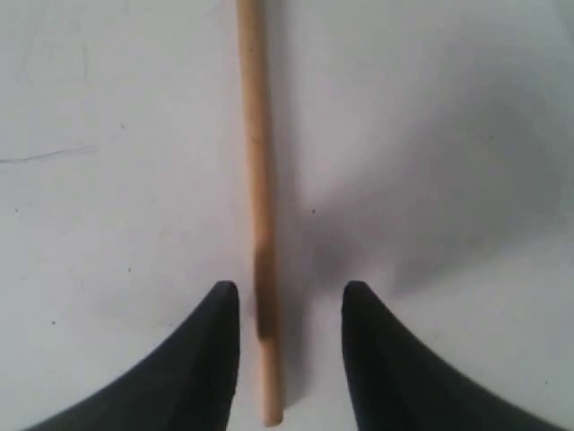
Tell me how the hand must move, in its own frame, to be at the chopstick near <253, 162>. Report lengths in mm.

Left by 11 millimeters, up by 35 millimeters, forward by 26 millimeters

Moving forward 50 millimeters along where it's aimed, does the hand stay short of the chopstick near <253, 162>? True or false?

False

